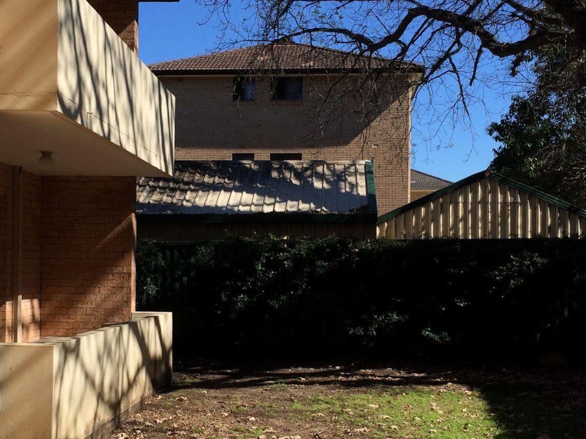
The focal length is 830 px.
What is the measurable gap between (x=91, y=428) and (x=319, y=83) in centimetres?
2235

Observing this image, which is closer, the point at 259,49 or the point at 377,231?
the point at 259,49

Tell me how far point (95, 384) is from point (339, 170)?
1313 cm

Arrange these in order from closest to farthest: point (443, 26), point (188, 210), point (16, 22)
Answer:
point (16, 22) → point (443, 26) → point (188, 210)

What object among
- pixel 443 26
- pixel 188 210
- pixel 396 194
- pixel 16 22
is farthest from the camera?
pixel 396 194

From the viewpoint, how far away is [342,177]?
2032 cm

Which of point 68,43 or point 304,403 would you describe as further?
point 304,403

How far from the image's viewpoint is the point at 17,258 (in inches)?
407

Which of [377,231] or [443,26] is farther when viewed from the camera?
[377,231]

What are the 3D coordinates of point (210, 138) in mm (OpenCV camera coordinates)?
(-3160, -3084, 31773)

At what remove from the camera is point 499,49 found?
14.1 metres

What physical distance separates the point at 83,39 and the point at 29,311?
4781mm

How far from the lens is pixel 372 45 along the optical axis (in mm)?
15205

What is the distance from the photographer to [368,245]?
1541 cm

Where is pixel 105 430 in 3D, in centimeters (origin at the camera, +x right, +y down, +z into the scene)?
(-203, 229, 883)

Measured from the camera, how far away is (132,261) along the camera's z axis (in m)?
11.4

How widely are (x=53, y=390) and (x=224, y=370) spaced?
25.6 ft

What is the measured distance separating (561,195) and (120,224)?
70.8 ft

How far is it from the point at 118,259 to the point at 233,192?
7.89 m

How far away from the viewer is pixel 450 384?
13573 mm

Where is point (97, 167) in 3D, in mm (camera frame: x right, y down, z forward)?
(-2499, -668, 10493)

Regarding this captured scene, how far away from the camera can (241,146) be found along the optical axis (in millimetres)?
31699

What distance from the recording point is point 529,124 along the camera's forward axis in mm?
30006
